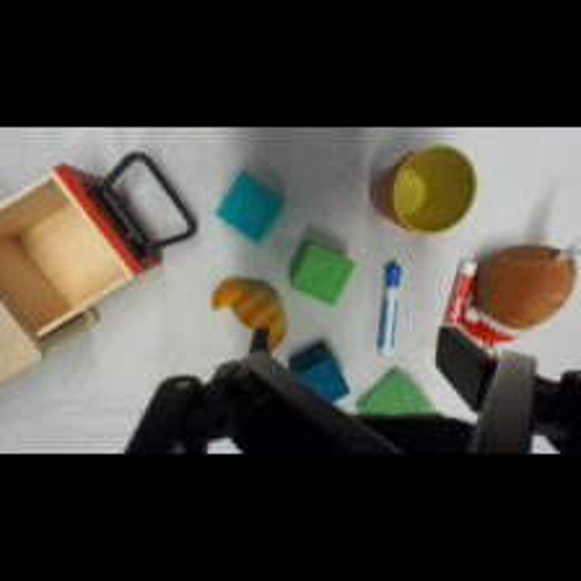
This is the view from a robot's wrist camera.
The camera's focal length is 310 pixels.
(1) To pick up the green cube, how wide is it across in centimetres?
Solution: 6.1
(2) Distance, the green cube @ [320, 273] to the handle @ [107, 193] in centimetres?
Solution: 24.3
